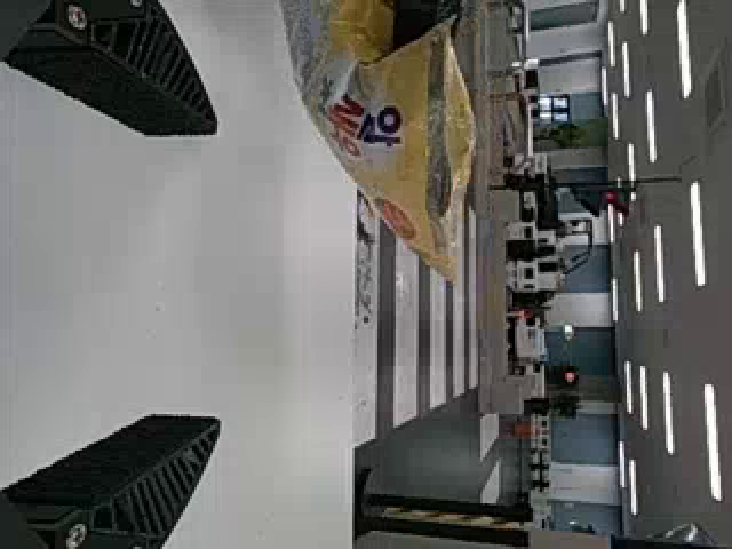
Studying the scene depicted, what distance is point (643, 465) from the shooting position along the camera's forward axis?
920.0 centimetres

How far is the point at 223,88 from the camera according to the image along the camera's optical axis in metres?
0.473

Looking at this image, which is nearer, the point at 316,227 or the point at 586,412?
the point at 316,227

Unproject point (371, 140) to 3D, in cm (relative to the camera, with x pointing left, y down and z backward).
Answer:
(-0.4, -8.1, -30.2)

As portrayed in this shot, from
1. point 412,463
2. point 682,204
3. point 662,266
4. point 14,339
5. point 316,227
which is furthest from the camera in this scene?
point 662,266

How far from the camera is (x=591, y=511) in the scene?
487.62 inches

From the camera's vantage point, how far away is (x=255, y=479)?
50.2 centimetres

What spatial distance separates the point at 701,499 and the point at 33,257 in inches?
291.71

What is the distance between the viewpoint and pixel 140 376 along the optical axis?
0.375m

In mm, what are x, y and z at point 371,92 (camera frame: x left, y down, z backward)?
(-4, -107, -293)

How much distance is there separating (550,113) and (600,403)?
764.0 cm

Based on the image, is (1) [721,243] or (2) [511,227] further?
(2) [511,227]

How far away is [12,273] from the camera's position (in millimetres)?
293

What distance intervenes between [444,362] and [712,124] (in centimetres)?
381.3

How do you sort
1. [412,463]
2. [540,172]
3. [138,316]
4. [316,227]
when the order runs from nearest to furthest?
[138,316], [316,227], [412,463], [540,172]

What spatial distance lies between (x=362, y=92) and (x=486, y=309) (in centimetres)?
676.2

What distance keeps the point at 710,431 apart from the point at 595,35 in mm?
9717

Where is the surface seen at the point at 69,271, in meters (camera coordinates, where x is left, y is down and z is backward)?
(0.186, -0.002, -0.325)

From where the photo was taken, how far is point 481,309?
6636 millimetres

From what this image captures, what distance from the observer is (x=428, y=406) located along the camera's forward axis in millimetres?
4011

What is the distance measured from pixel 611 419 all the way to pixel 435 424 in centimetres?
1037.8

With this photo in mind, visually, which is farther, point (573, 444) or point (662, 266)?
point (573, 444)

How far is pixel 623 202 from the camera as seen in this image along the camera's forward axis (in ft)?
19.524
